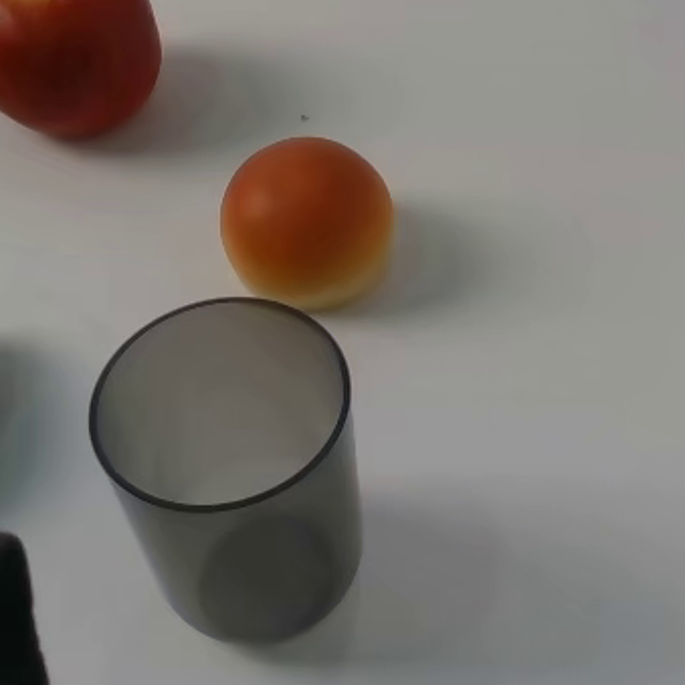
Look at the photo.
> The grey translucent cup @ [231, 459] — how wide is it in reality?
[A] 0.043 meters
[B] 0.019 meters
[C] 0.064 meters
[D] 0.029 meters
C
> What is the length of the grey translucent cup @ [231, 459] at its widest or tallest, whichever is longer?
[A] 0.105 meters
[B] 0.058 meters
[C] 0.032 meters
A
